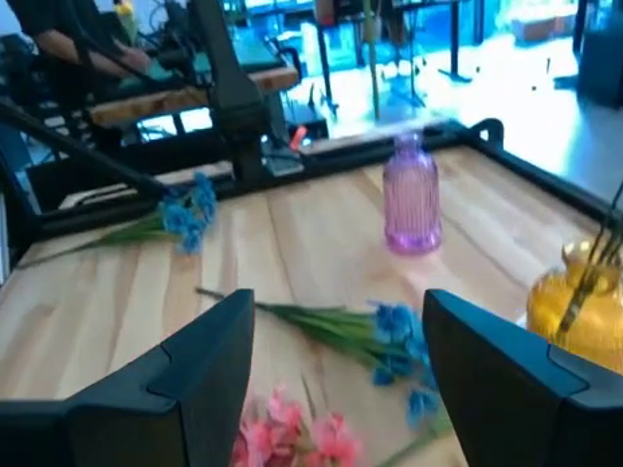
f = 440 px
The blue flower at [395, 317] is how far from the camera? Round it. Write numbers in words.
=> fourteen inches
